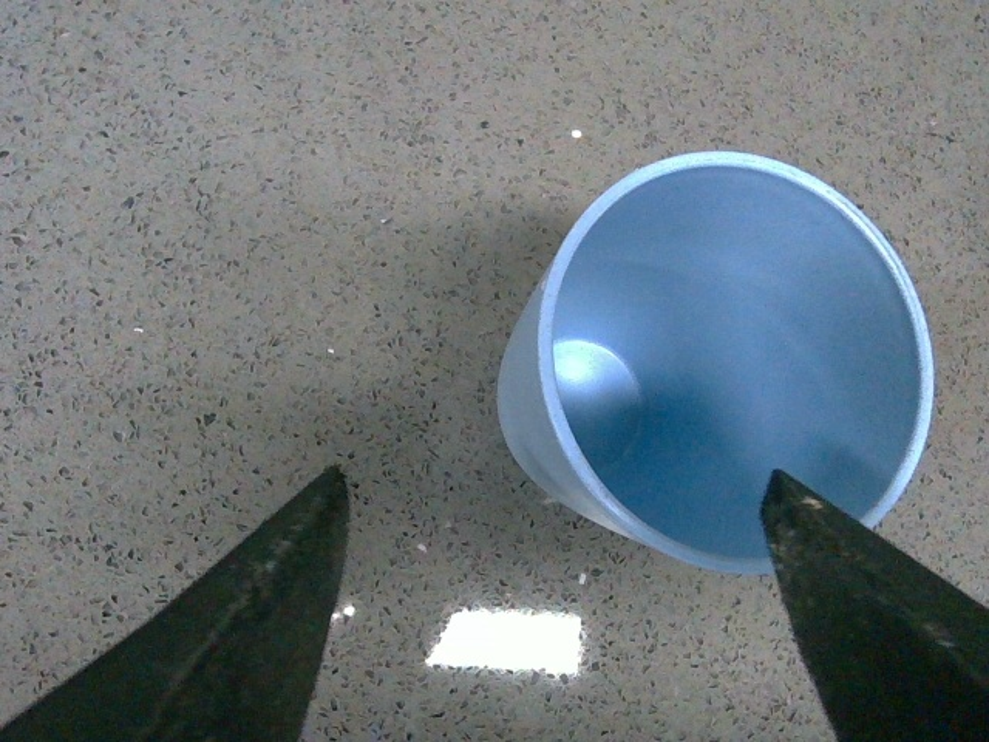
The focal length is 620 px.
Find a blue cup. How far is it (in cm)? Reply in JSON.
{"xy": [727, 356], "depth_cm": 16.6}
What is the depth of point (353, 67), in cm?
21.9
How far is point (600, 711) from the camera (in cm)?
19.5
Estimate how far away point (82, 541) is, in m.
0.18
